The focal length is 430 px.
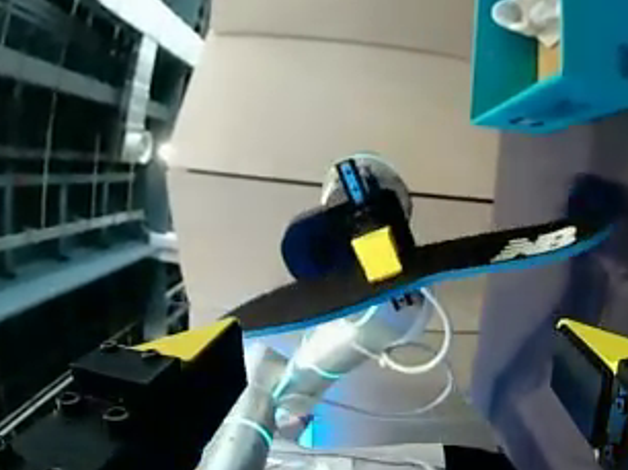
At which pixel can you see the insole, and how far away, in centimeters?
[413,261], 27.1 centimeters

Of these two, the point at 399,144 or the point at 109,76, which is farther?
the point at 109,76

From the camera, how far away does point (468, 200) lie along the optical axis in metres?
1.693

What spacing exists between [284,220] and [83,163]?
5721 mm

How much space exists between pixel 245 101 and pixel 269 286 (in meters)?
0.855

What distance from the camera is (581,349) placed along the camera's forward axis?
3.73 inches

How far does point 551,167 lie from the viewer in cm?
66.5

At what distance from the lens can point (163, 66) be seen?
6710mm

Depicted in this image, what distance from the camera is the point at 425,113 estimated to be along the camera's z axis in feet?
5.859

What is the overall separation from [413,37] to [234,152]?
979 mm

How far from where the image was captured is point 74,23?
16.658ft

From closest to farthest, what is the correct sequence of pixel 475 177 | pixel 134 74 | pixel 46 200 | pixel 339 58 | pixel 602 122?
pixel 602 122
pixel 475 177
pixel 339 58
pixel 46 200
pixel 134 74

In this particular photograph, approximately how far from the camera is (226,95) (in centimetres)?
182.2

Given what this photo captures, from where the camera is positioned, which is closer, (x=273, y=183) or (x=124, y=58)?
(x=273, y=183)

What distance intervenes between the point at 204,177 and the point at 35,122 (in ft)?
15.763

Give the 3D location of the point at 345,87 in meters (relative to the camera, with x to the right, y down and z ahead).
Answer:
(0.130, -0.648, 1.826)

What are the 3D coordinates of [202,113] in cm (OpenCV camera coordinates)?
(-50.3, -50.8, 180.2)

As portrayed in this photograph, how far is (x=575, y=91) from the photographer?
1.347 feet
